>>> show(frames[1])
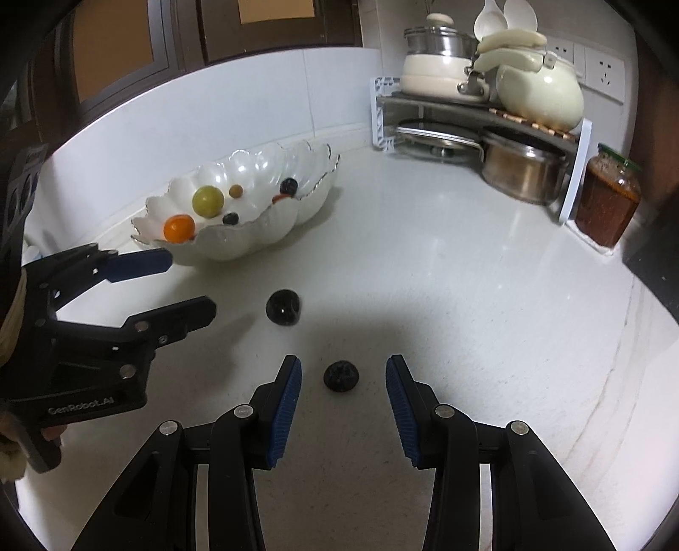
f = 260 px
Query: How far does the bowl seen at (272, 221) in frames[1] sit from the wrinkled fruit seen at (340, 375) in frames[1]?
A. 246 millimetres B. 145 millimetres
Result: B. 145 millimetres
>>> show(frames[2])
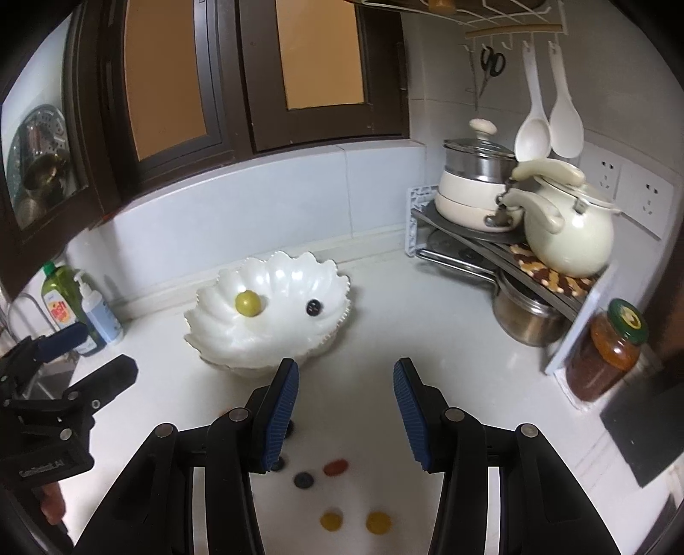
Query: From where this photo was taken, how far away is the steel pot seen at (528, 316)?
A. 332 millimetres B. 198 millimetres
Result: A. 332 millimetres
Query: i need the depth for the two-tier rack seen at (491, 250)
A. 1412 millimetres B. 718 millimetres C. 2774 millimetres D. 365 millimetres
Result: D. 365 millimetres
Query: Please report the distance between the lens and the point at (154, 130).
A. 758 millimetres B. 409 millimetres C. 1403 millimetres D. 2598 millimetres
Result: B. 409 millimetres
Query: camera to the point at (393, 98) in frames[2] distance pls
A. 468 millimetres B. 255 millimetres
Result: A. 468 millimetres
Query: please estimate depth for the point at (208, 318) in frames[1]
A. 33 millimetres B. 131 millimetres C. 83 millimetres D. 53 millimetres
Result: B. 131 millimetres
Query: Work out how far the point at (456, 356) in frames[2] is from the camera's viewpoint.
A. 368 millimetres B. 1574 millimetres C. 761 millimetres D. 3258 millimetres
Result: A. 368 millimetres
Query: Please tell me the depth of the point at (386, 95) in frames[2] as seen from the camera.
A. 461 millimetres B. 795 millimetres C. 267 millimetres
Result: A. 461 millimetres
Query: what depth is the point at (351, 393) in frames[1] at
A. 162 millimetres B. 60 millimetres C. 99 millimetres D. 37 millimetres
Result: A. 162 millimetres
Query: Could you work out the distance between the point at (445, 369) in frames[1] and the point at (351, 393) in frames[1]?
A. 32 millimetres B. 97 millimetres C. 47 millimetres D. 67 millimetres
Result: D. 67 millimetres
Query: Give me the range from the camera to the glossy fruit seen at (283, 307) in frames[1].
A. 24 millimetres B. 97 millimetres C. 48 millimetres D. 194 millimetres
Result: D. 194 millimetres
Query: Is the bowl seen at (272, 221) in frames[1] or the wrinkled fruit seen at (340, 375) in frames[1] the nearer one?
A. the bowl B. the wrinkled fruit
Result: B. the wrinkled fruit
